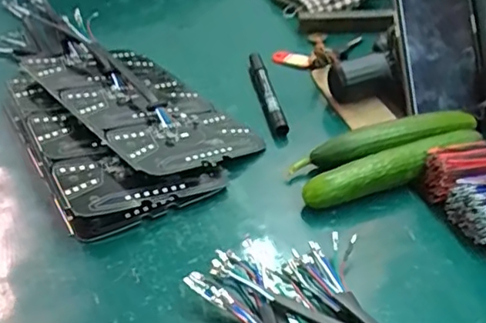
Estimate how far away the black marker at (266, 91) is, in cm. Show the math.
Edges: (251, 54), (283, 139)
Physical size across the line of sight ≈ 9.1 cm
Size in pixels = sqrt((283 - 251)^2 + (139 - 54)^2) = 91 px
Focal length ≈ 540 px
Depth = focal length * physical size / size in pixels = 540 * 9.1 / 91 = 54.0 cm
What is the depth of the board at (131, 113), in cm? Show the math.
Edges: (22, 61), (263, 149)
Physical size across the line of sight ≈ 24.3 cm
Size in pixels = sqrt((263 - 22)^2 + (149 - 61)^2) = 257 px
Depth = focal length * physical size / size in pixels = 540 * 24.3 / 257 = 51.1 cm
